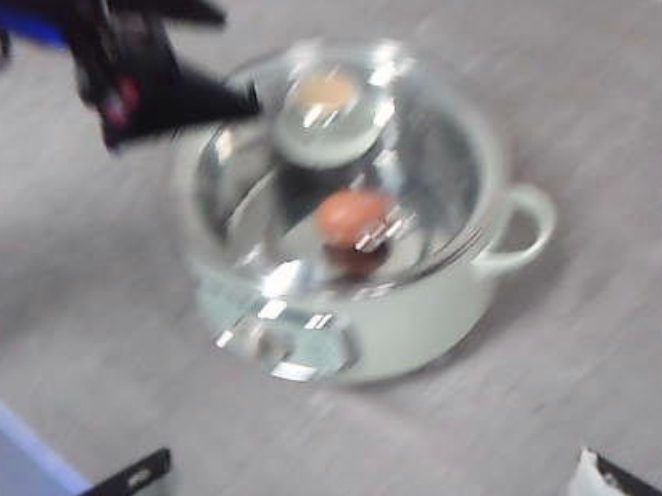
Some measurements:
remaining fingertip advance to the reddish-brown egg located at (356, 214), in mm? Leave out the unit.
419

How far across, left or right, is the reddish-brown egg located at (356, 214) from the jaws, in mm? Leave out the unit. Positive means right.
-14

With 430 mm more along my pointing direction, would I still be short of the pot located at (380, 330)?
No.

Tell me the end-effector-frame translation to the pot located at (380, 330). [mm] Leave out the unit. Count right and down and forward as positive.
[4, 102, 328]

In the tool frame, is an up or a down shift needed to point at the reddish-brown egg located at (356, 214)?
down

